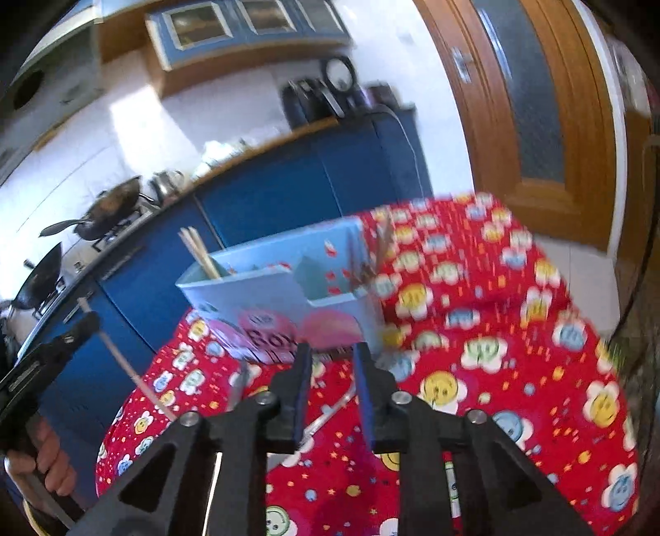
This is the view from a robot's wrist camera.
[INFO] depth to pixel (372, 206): 1.103 m.
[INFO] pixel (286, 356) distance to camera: 0.244 m.
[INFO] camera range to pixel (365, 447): 0.152 m.
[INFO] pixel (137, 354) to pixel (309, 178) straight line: 0.828 m.
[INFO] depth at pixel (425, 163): 1.313 m.
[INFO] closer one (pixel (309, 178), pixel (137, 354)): Pixel (137, 354).
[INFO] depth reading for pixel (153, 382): 0.292 m.
